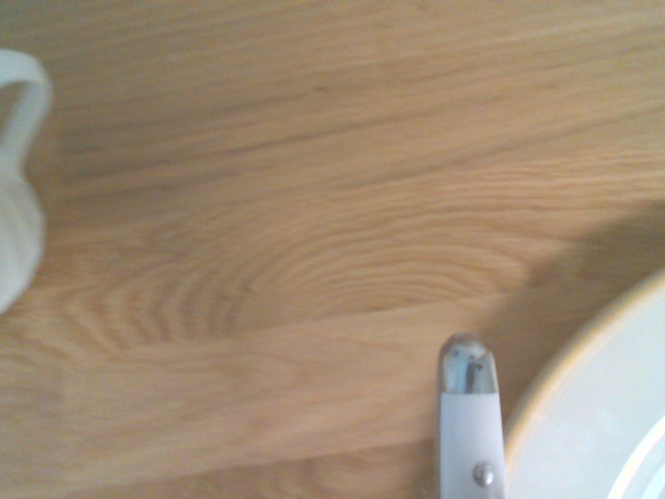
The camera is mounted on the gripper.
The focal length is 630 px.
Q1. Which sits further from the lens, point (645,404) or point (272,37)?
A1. point (272,37)

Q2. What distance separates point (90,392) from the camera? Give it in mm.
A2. 239

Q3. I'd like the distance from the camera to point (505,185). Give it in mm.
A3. 250

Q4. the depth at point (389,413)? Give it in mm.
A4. 230

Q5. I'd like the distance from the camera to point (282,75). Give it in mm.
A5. 262

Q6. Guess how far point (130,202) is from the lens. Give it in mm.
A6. 252

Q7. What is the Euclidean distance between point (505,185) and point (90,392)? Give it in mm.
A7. 178

